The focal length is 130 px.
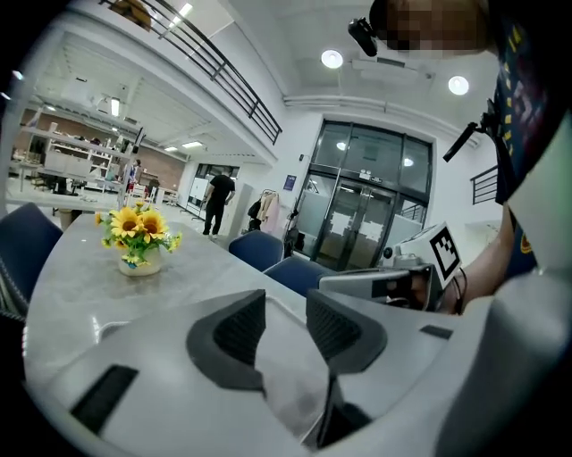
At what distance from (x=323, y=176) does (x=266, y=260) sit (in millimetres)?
3565

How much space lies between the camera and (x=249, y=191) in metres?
4.129

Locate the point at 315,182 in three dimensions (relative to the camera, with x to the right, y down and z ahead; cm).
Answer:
(88.7, -127.8, 384.1)

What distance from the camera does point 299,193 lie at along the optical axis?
3794mm

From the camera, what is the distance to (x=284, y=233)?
140.22 inches

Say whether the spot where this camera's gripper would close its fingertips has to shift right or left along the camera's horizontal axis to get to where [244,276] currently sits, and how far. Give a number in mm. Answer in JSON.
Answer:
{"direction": "left", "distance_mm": 163}

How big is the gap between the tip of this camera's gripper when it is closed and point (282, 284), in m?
0.499

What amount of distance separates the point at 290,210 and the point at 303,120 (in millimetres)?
3025

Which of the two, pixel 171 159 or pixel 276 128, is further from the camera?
pixel 171 159

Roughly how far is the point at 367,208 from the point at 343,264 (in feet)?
5.379

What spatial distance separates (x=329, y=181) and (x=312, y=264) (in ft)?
11.757

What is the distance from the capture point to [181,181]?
5738 millimetres

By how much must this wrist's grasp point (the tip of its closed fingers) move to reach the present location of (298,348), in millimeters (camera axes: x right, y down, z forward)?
(17, 205, 114)

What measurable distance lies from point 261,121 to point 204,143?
2.213 metres

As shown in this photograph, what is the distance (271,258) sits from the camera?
86.2 centimetres

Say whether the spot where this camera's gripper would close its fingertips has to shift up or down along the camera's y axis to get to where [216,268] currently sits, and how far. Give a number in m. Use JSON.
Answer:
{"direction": "down", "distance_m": 0.106}

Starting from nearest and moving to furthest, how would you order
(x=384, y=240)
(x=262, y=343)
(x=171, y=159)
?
(x=262, y=343) → (x=384, y=240) → (x=171, y=159)

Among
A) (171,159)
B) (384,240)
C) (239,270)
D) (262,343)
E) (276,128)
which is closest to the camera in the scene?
(262,343)

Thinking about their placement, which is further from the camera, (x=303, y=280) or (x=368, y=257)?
(x=368, y=257)

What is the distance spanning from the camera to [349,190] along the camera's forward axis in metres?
3.438

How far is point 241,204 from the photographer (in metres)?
4.020

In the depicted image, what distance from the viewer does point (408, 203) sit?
286.8cm

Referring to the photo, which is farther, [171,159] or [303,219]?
[171,159]

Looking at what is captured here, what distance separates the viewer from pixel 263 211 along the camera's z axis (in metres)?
3.424

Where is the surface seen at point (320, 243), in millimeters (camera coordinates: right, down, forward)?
(961, 495, 3680)

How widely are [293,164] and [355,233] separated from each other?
2.611 metres

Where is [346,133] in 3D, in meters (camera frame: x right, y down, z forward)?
(1.901, -2.913, 3.562)
